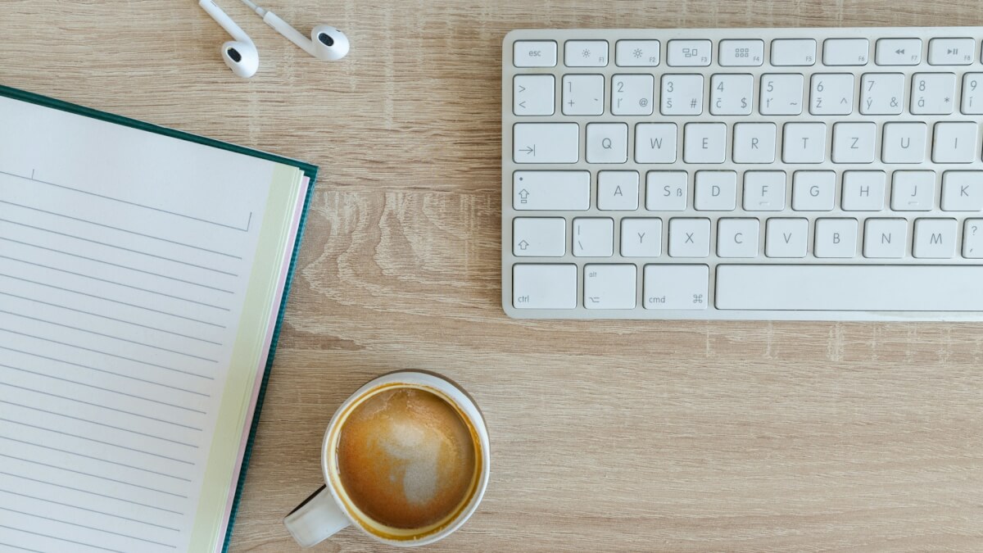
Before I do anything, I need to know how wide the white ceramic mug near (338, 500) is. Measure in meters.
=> About 0.083 m.
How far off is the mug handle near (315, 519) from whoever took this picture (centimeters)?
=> About 31.2 cm.
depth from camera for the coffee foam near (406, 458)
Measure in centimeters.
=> About 32.1 cm.
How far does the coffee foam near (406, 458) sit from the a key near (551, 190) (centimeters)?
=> About 11.5 cm.
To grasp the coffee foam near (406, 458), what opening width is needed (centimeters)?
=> About 5.1 cm.
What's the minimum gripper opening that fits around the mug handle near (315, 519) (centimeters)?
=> About 2.1 cm.
